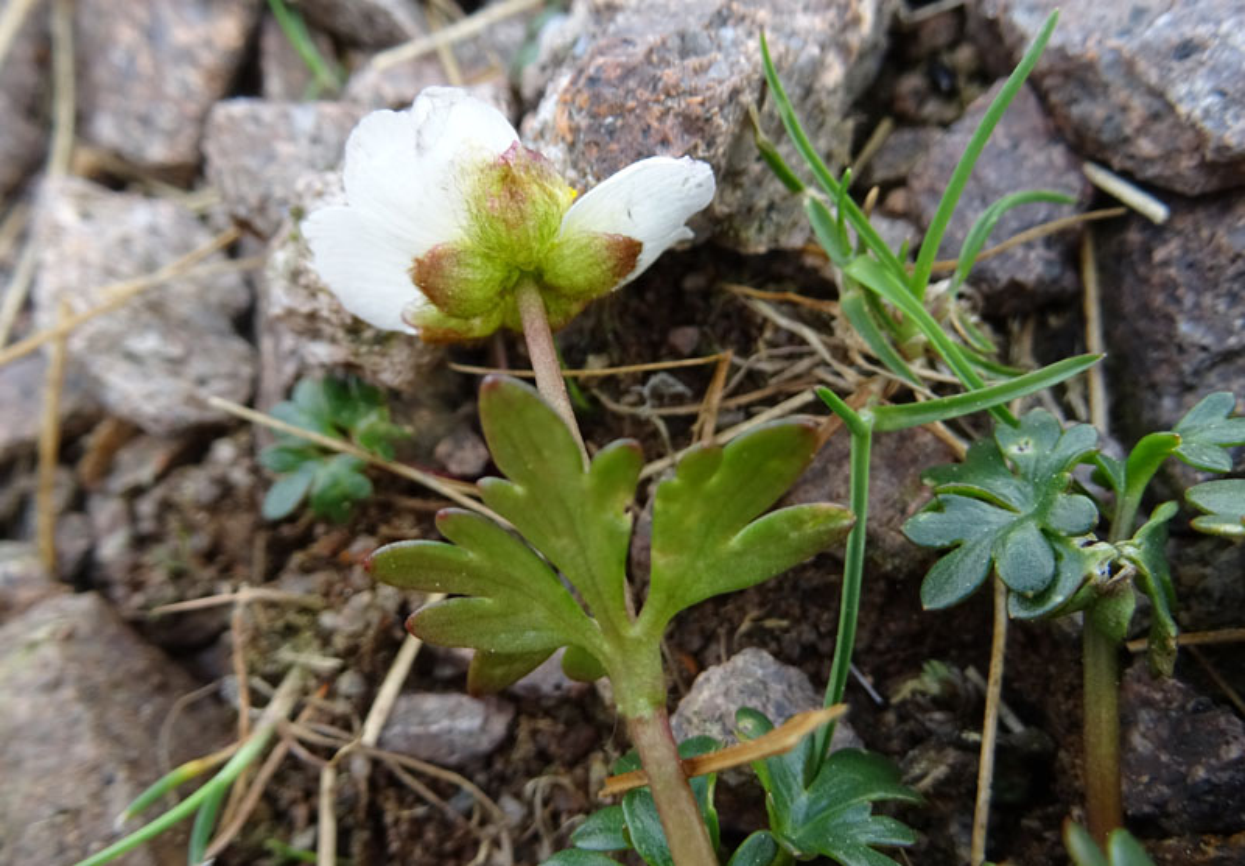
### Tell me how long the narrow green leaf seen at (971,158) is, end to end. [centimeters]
1.9 cm.

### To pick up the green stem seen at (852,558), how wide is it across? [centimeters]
0.1 cm.

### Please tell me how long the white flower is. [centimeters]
2.4 cm.

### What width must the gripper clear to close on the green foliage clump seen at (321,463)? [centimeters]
1.2 cm.

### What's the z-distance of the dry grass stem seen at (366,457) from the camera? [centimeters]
9.0 cm.

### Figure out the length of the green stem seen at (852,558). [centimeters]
2.0 cm.

